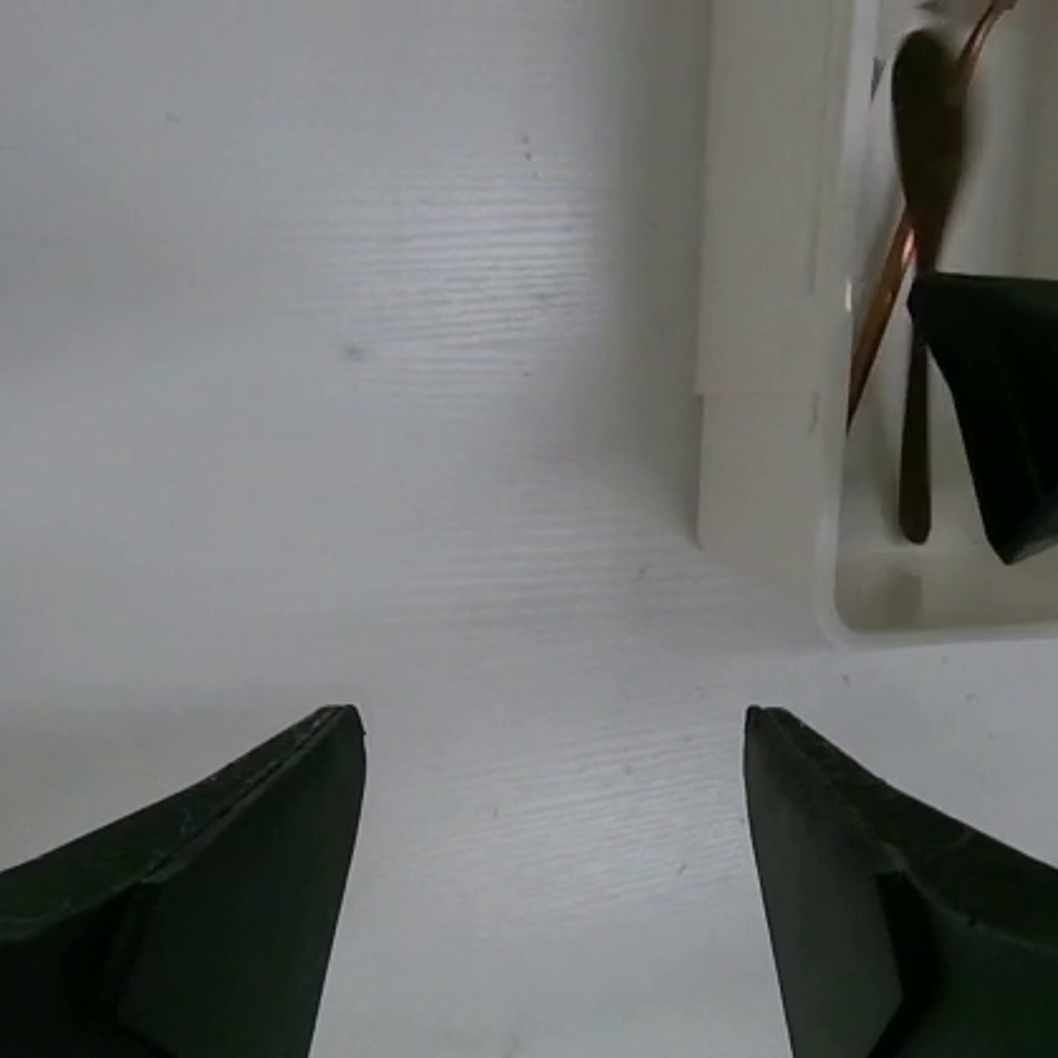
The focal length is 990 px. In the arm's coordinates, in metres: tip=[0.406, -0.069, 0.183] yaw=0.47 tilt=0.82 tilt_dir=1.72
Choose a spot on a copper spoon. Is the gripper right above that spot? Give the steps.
Copper spoon: at (927, 87)
Spot straight below the gripper: (395, 611)
Gap right in the picture: about 0.179 m
Gap up in the picture: about 0.171 m
Picture right, in the arm's axes = (cos(yaw), sin(yaw)) = (cos(0.47), sin(0.47)) = (0.892, 0.453)
Picture up, in the arm's axes = (-sin(yaw), cos(yaw)) = (-0.453, 0.892)
Move = gap right * picture right + gap up * picture up = 0.179 * (0.892, 0.453) + 0.171 * (-0.453, 0.892) = (0.082, 0.234) m
New position = tip + move = (0.406, -0.069) + (0.082, 0.234) = (0.488, 0.165) m
Length of the move = sqrt(0.082^2 + 0.234^2) = 0.248 m
Lined up (within 0.02 m)? 0.248 >= 0.02, so no
